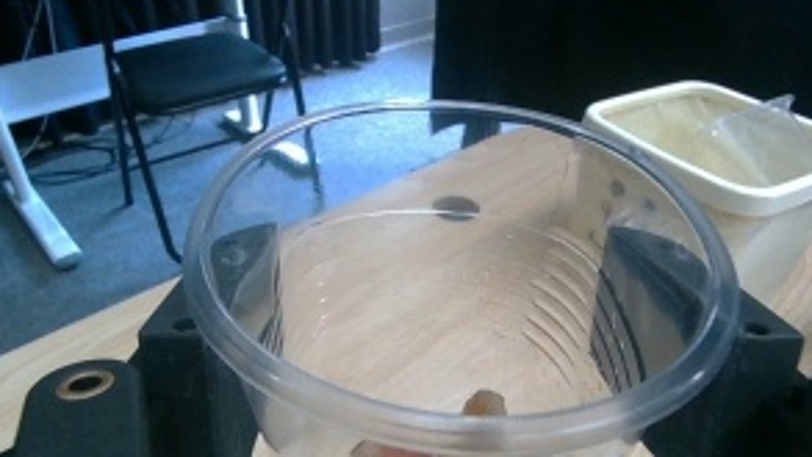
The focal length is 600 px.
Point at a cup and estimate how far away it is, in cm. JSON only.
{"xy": [514, 245], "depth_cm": 16.0}
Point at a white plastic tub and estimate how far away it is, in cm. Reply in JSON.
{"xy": [766, 211], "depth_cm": 38.1}
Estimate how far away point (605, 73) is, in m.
1.573
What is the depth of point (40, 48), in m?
1.787
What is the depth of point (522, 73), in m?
1.684
